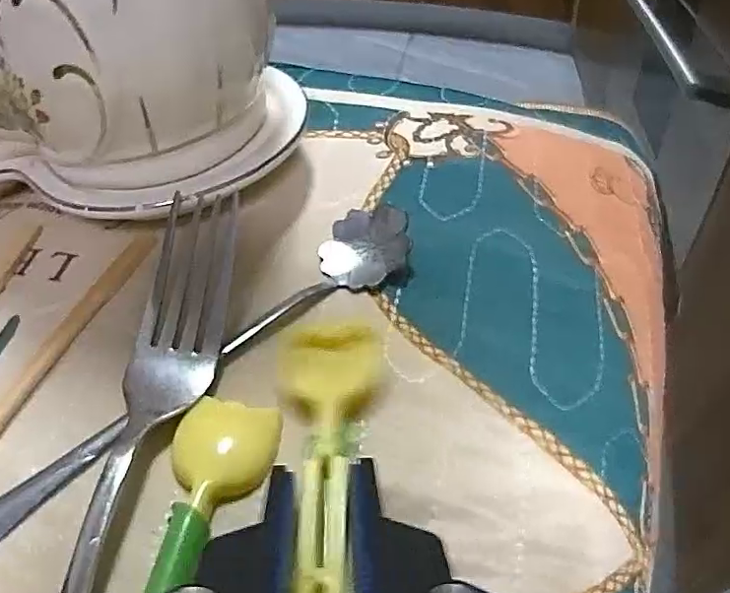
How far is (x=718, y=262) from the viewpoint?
21.10 inches

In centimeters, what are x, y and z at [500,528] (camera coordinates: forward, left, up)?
(12.0, -2.9, -4.9)

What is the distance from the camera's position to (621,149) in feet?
0.741

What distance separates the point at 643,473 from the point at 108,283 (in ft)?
0.521

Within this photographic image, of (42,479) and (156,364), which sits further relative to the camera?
(156,364)

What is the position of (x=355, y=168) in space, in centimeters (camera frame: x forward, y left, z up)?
(21.2, 0.3, 4.5)

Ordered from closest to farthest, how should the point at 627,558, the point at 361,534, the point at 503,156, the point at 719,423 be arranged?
the point at 361,534 < the point at 627,558 < the point at 503,156 < the point at 719,423

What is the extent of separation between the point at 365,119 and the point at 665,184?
637 millimetres

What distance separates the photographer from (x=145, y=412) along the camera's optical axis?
139 millimetres

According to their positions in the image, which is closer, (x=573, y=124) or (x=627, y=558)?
(x=627, y=558)

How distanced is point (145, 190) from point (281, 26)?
5.310 feet

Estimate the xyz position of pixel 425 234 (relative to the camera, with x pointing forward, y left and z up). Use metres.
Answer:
(0.187, -0.019, 0.019)

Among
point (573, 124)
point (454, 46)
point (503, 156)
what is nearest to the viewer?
point (503, 156)

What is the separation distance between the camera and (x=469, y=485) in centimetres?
12.8

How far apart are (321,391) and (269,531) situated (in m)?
0.050

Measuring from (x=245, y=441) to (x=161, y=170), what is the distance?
8.4cm

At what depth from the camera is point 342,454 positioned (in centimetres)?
13.2

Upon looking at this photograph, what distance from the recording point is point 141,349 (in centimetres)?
15.2

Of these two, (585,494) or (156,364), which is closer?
(585,494)

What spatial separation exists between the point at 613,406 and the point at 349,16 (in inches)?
63.58

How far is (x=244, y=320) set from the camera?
16.3 centimetres

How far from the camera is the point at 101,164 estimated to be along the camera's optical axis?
16.2 cm

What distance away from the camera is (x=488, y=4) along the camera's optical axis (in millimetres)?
1452
